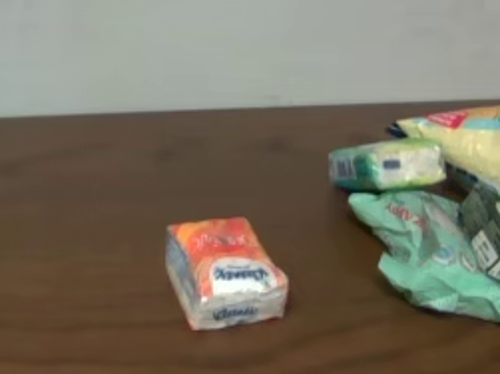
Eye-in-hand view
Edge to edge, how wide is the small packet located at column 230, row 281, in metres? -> approx. 0.058 m
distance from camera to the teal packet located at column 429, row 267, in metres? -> approx. 0.365 m
